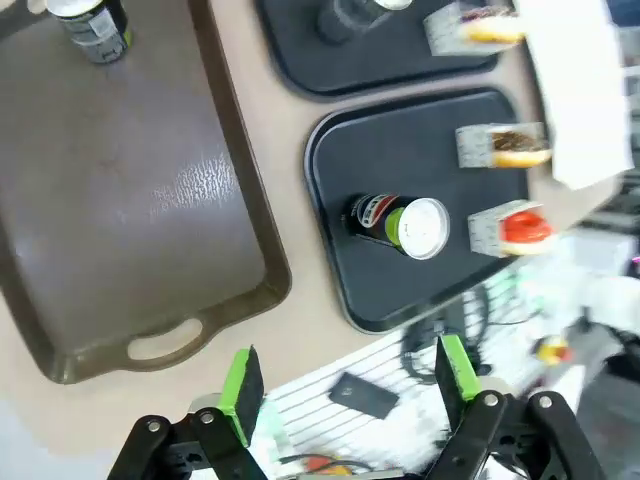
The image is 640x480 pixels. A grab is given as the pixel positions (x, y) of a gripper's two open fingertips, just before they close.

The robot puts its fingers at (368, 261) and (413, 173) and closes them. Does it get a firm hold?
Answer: Yes

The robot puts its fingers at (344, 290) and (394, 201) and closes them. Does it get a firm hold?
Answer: No

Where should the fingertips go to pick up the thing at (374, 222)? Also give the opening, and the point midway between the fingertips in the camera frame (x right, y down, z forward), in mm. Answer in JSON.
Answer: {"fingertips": [[394, 262], [411, 184]], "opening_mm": 72, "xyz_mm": [75, -19, 320]}

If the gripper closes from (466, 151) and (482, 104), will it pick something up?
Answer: No

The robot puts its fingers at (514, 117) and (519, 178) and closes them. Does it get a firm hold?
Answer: Yes

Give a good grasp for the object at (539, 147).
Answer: [[509, 180], [521, 123]]

